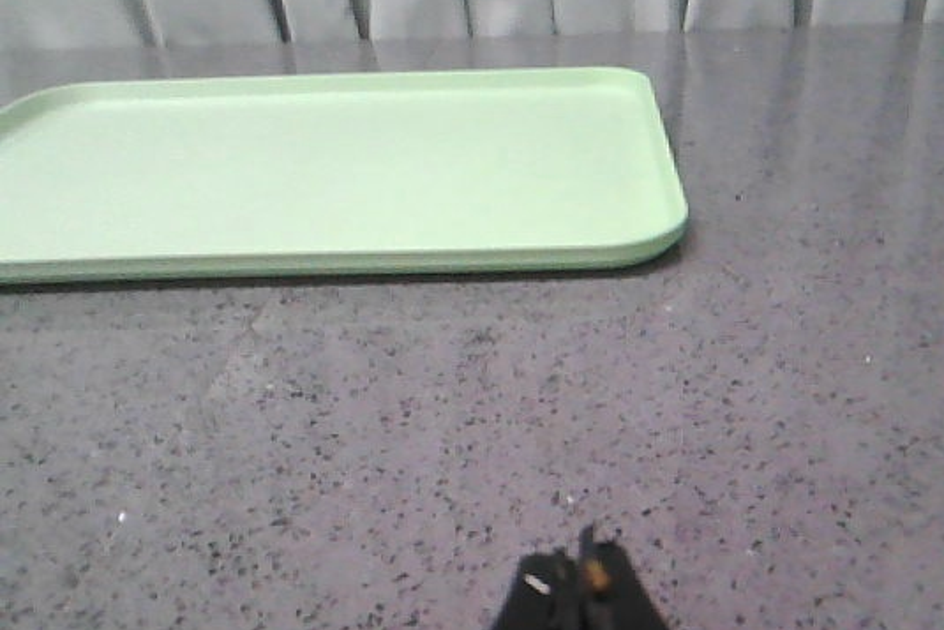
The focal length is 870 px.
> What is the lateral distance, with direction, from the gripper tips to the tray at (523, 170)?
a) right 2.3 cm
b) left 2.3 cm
b)
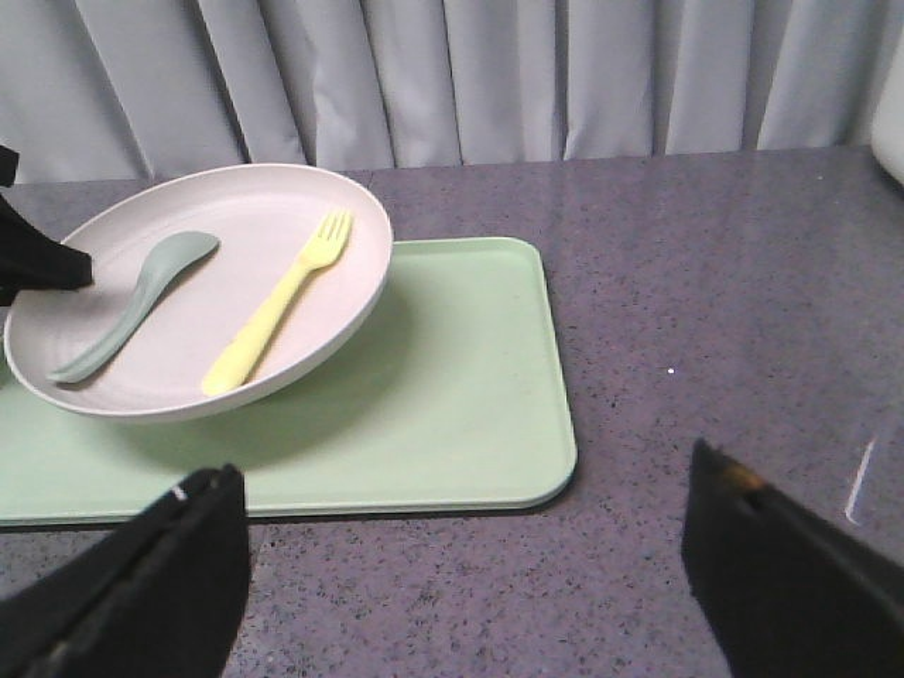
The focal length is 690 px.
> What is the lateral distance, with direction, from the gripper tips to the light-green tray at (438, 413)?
Left 1.0 cm
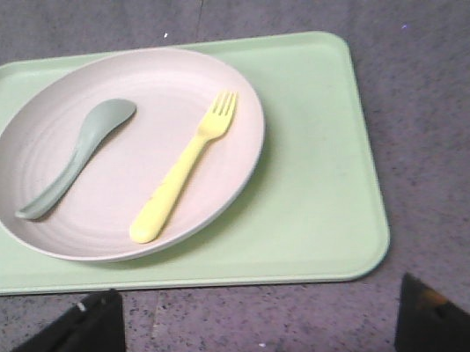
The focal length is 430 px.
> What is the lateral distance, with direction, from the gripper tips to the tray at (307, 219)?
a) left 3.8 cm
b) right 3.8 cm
b)
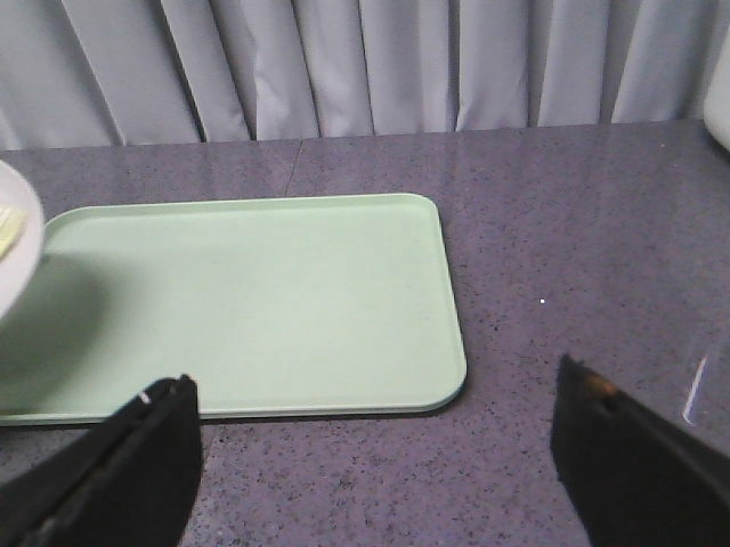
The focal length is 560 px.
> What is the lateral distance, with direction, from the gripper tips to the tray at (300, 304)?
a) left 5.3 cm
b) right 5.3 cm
a)
